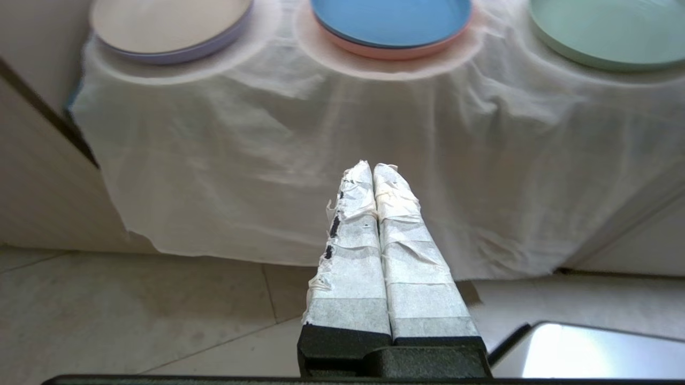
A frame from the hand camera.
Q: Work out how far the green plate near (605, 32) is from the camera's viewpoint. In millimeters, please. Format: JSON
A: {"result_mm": 414}
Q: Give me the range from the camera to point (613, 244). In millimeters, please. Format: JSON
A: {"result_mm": 593}
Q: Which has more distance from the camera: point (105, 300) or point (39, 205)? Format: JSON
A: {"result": "point (105, 300)"}
